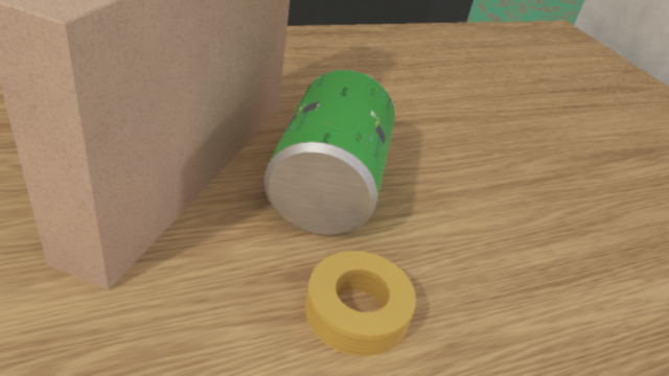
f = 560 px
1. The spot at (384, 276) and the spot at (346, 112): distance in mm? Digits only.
110
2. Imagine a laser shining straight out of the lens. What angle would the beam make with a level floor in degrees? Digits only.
39
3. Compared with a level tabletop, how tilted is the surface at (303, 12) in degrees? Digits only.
90
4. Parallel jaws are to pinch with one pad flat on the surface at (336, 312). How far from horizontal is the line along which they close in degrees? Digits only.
90
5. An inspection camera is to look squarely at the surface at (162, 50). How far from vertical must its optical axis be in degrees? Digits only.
90
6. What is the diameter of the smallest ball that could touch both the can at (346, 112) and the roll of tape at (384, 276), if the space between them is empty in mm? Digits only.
22
